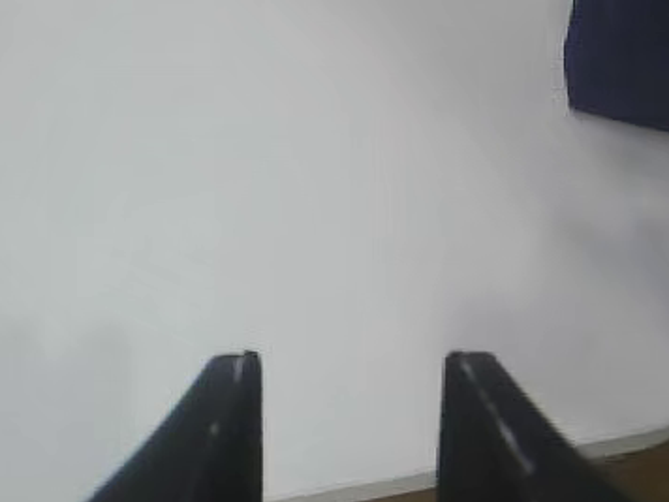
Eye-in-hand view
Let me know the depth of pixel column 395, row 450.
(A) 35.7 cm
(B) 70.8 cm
(A) 35.7 cm
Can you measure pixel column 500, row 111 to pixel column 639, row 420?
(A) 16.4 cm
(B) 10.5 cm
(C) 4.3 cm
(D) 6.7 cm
(A) 16.4 cm
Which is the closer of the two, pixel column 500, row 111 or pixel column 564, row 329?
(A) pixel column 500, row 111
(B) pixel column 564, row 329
(B) pixel column 564, row 329
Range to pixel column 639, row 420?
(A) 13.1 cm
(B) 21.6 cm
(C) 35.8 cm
(C) 35.8 cm
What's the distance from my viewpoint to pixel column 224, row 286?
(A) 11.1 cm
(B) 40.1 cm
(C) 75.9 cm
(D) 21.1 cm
(B) 40.1 cm
